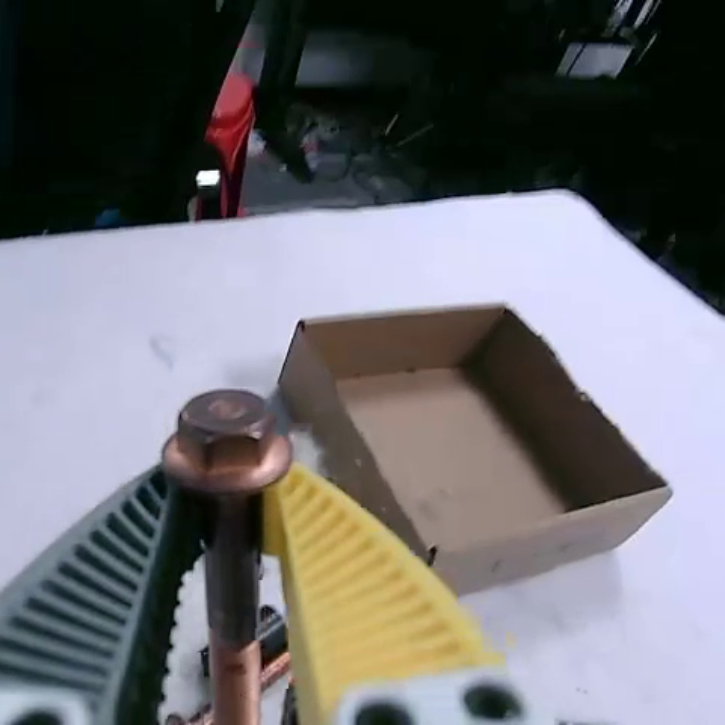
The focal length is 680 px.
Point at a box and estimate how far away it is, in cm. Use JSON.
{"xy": [447, 416], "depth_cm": 40.7}
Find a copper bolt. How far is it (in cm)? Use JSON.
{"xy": [225, 452], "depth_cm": 11.3}
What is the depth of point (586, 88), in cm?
163.2
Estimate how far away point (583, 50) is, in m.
1.797
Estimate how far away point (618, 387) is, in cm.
47.2
